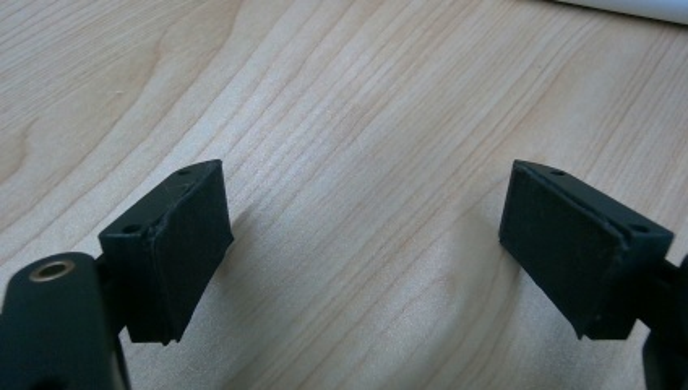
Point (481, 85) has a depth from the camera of five inches.
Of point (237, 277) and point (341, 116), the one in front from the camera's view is point (237, 277).
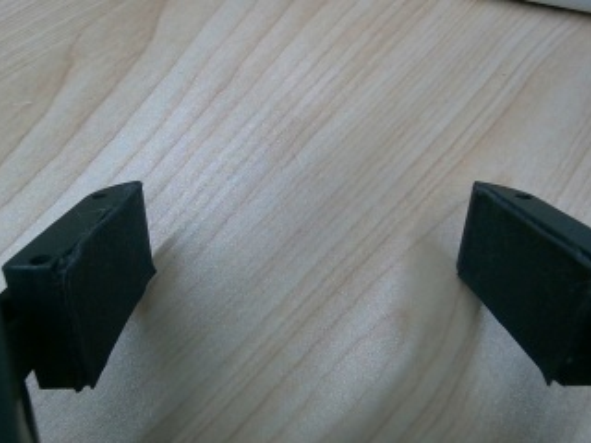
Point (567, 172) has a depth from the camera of five inches.
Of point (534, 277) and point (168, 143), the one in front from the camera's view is point (534, 277).
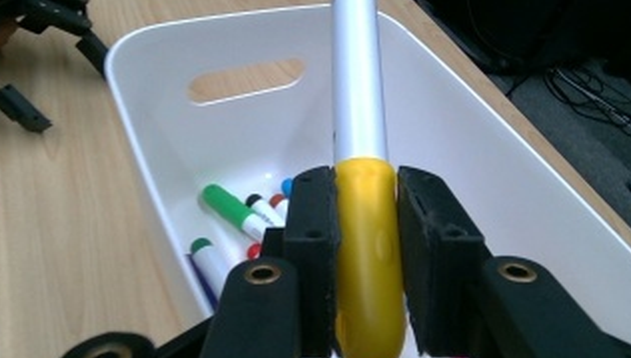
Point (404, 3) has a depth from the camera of twenty-three inches.
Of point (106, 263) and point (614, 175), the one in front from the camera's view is point (106, 263).
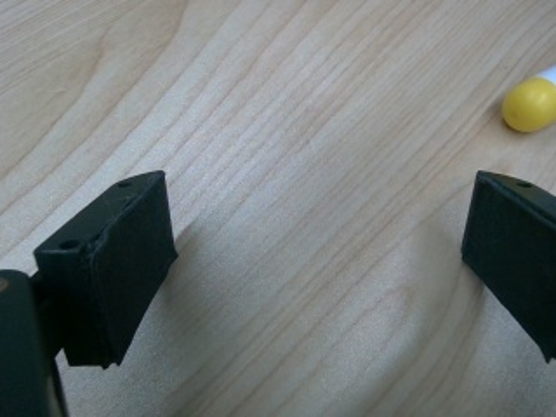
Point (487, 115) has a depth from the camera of five inches.
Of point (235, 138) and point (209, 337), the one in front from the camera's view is point (209, 337).
